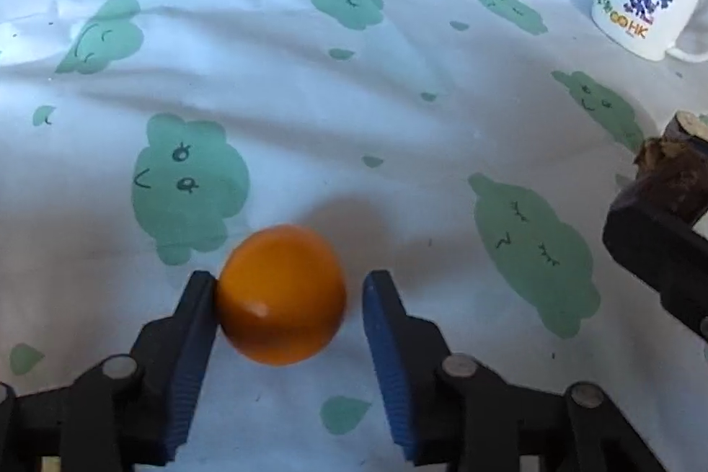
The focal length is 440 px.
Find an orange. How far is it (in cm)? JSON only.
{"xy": [280, 298], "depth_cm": 10.0}
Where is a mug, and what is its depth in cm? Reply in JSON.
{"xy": [652, 16], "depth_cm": 21.5}
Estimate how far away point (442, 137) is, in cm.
17.6
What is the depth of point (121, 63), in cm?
21.0
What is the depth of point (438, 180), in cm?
16.0
